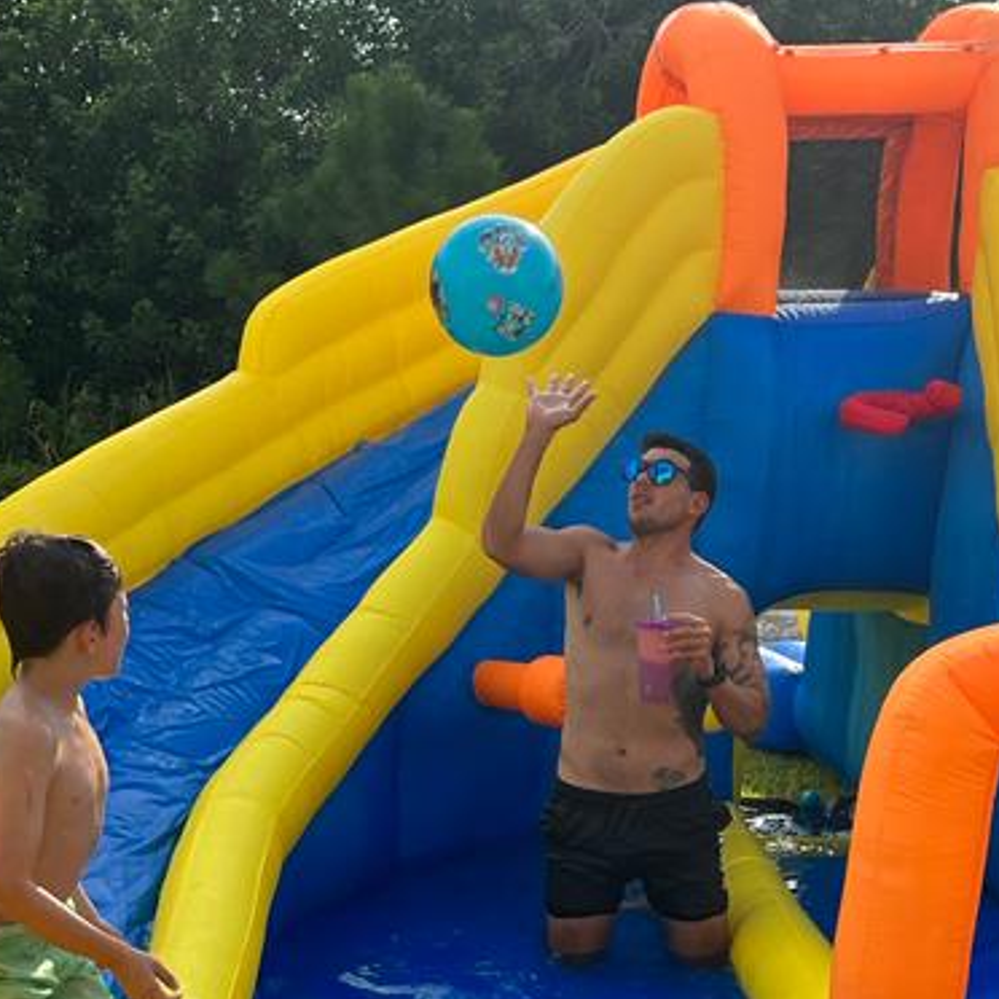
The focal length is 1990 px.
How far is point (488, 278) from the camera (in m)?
4.51
